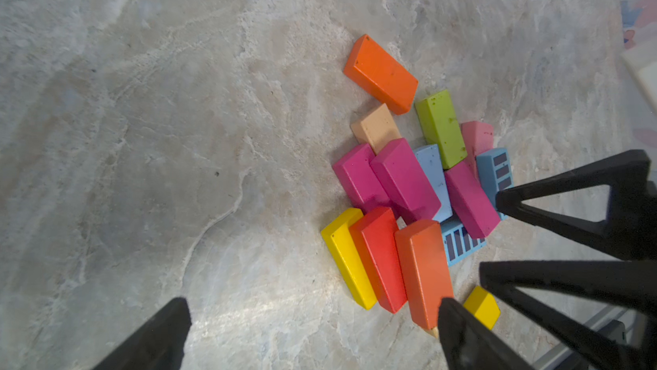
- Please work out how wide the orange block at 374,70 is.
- About 3.2 cm.
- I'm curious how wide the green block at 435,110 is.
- About 3.3 cm.
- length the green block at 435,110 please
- About 6.1 cm.
